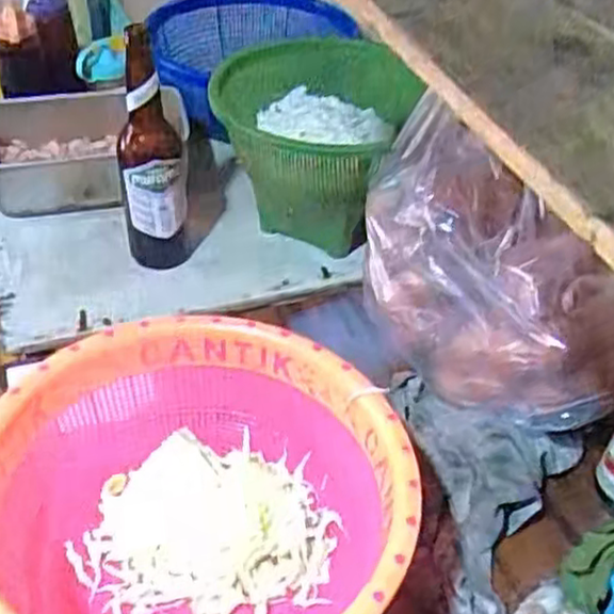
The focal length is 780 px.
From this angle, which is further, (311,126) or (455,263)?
(311,126)

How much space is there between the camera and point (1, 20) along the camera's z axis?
1.013 m

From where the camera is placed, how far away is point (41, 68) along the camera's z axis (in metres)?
1.088

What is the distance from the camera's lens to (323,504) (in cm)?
67.4

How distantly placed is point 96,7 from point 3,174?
604mm

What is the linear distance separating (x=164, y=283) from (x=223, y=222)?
0.111m

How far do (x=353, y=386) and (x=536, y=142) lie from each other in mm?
320

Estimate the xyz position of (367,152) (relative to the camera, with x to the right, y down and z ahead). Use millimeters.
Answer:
(63, -162, 828)

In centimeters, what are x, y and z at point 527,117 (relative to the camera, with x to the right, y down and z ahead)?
(9.8, -8.4, 35.2)

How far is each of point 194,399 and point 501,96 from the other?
1.389 ft

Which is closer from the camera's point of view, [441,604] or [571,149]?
[571,149]

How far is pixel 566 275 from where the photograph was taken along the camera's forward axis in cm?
67.9

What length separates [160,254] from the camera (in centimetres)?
93.4

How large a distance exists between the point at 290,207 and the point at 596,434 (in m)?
0.426

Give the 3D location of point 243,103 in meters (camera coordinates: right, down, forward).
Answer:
(-0.085, -0.270, 1.042)

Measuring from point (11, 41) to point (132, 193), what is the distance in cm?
35.2

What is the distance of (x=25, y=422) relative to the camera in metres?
0.594

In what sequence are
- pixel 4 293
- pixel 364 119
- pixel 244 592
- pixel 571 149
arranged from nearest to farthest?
pixel 571 149 < pixel 244 592 < pixel 4 293 < pixel 364 119

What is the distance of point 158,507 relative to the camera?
2.236ft

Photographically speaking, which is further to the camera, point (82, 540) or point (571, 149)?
point (82, 540)

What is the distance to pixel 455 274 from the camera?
743mm

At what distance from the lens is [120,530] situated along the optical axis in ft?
2.196

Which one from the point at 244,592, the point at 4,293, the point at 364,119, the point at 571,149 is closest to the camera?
the point at 571,149
